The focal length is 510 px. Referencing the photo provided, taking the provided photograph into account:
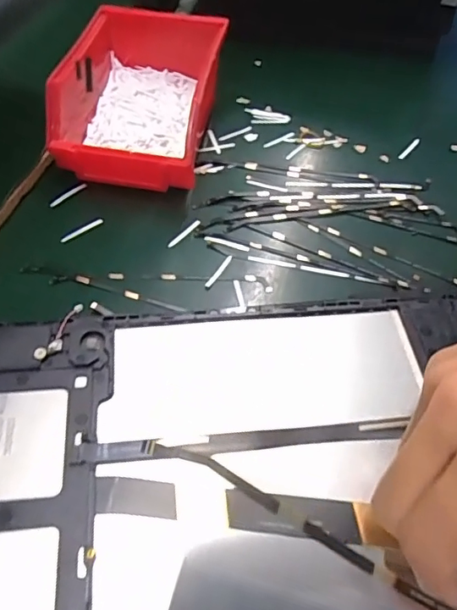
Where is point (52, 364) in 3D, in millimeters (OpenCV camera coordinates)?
(-74, 24, 209)

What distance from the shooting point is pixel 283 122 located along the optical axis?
435mm

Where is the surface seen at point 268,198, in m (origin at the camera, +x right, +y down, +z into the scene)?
(0.029, -0.080, 0.374)

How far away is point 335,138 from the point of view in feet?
1.378

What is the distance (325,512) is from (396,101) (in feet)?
1.314

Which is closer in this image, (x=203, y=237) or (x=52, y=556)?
(x=52, y=556)

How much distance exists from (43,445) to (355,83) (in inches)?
17.35

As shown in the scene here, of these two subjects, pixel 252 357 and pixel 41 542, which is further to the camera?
pixel 252 357

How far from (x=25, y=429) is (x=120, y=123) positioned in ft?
0.879

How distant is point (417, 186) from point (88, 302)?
0.261 m

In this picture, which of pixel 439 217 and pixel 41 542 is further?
pixel 439 217

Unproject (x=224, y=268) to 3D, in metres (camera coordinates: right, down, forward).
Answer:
(-0.003, -0.026, 0.337)

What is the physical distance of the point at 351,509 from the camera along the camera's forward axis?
0.622 ft

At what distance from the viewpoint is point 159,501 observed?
18.6 centimetres

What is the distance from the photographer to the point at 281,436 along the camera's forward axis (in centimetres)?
20.3

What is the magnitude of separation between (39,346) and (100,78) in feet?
0.945

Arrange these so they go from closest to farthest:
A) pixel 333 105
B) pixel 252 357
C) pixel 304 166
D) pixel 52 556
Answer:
pixel 52 556 → pixel 252 357 → pixel 304 166 → pixel 333 105

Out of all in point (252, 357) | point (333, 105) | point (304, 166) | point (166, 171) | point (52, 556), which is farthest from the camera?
point (333, 105)

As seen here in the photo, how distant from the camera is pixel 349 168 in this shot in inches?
15.84

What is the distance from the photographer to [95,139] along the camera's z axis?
381mm

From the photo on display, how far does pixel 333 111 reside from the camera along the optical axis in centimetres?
45.4

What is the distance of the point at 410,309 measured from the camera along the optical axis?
0.781ft

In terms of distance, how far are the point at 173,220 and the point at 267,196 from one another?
0.239 feet
